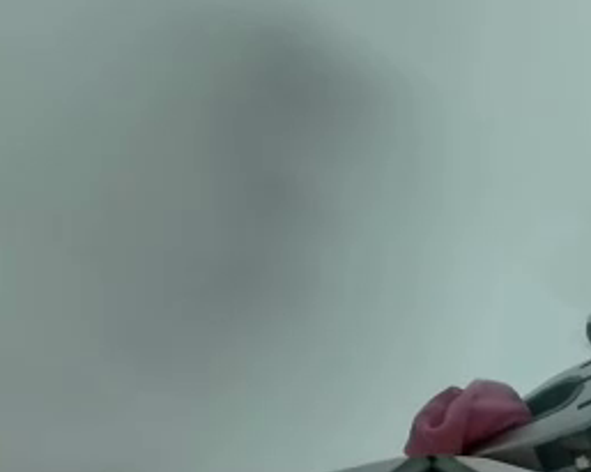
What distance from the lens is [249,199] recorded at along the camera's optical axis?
0.298m

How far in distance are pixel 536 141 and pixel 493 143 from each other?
0.088 metres

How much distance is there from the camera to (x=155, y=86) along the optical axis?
27.7cm

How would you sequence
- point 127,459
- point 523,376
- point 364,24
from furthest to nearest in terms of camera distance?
1. point 523,376
2. point 364,24
3. point 127,459

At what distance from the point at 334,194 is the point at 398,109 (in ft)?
0.360

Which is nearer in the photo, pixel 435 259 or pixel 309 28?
pixel 309 28

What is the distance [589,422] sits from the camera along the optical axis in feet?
0.391

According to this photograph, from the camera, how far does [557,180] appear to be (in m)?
0.397

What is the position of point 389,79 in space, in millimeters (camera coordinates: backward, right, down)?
(-326, 84, -156)

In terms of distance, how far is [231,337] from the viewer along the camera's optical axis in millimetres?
296

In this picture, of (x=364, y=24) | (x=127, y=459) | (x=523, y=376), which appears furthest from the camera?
(x=523, y=376)

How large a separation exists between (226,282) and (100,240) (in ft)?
0.334

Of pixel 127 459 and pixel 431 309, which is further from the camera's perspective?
pixel 431 309

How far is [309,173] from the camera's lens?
310 millimetres

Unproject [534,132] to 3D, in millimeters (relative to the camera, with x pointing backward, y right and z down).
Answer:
(-380, 300, -149)

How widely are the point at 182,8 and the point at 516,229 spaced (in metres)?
0.420

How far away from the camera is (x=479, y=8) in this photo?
1.154ft

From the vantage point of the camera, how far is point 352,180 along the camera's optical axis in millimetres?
320

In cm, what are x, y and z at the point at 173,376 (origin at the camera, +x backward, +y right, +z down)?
(-28.4, -10.5, 11.1)

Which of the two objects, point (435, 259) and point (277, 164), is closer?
point (277, 164)

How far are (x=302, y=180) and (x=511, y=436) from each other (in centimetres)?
25.4

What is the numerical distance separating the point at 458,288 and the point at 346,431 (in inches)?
7.84

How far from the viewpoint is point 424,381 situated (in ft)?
1.134
